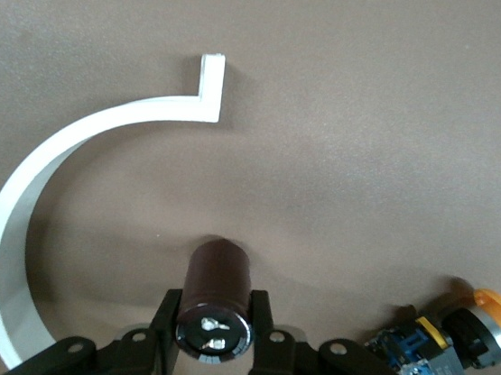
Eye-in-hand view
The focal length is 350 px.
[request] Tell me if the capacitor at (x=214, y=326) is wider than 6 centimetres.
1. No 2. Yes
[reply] 1
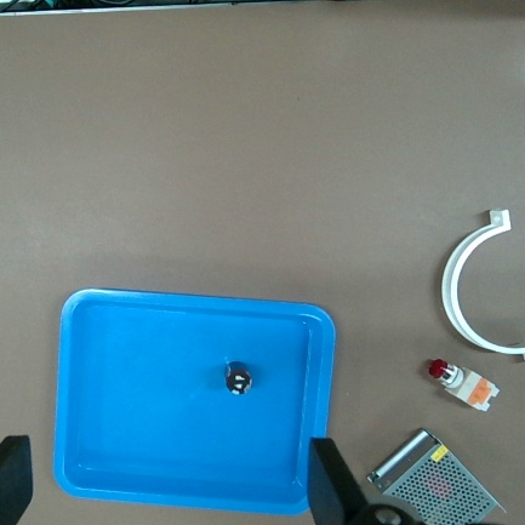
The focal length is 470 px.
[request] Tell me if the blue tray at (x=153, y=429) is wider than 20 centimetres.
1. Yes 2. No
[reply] 1
